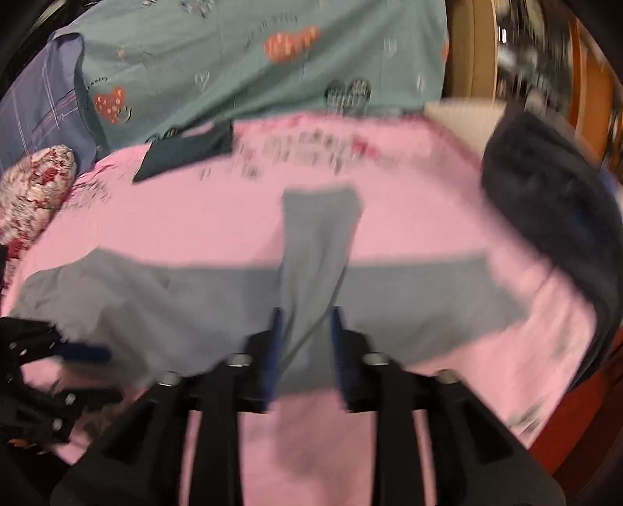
The spot at pixel [352, 340] lies at roughly 9.4cm from the camera.
The spot at pixel [380, 203] lies at a distance from the spot at pixel [364, 185] of about 5.4cm.
In camera coordinates, the spot at pixel [293, 438] has a depth of 12.1cm.
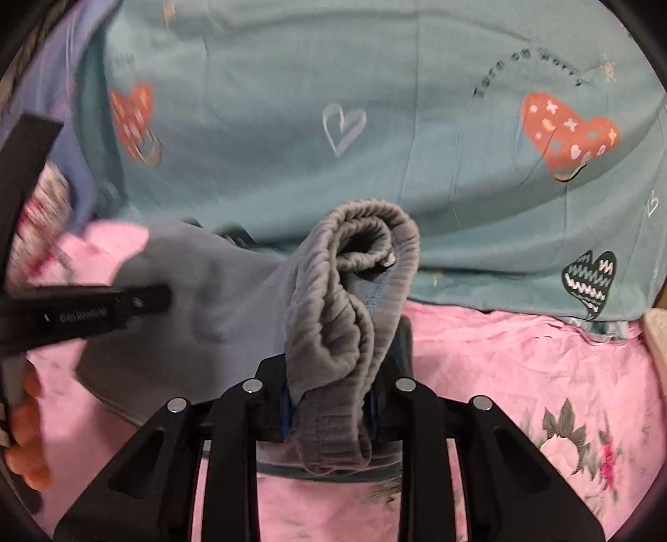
The spot at pixel [284, 487] lies at roughly 11.2cm from the camera.
The spot at pixel [323, 415] lies at a distance from the spot at pixel [379, 428] of about 2.3cm.
In camera coordinates, the spot at pixel [209, 151] has a depth of 26.5cm.
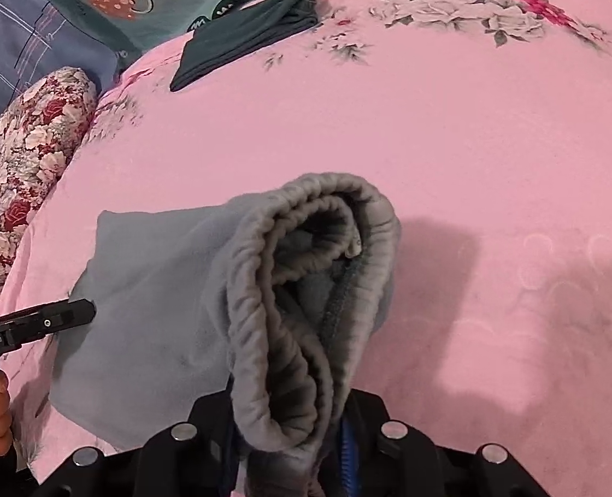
The spot at pixel [264, 281] lies at roughly 8.0cm from the camera.
The spot at pixel [294, 374] lies at a distance from the spot at pixel [132, 83] of about 79.8cm.
In camera coordinates, the spot at pixel [226, 476] has a depth of 6.3cm.
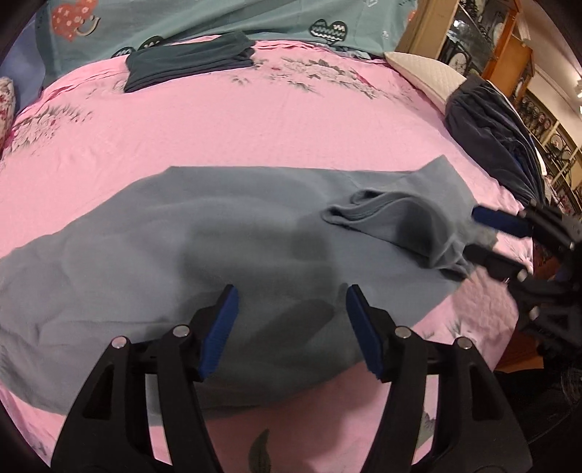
The spot at pixel [144, 113] lies at roughly 21.9cm from the camera.
The spot at pixel [225, 270] lies at a distance from the spot at pixel [187, 116] of about 20.7cm.
In camera coordinates, the spot at pixel [187, 116] has a depth of 22.5cm.
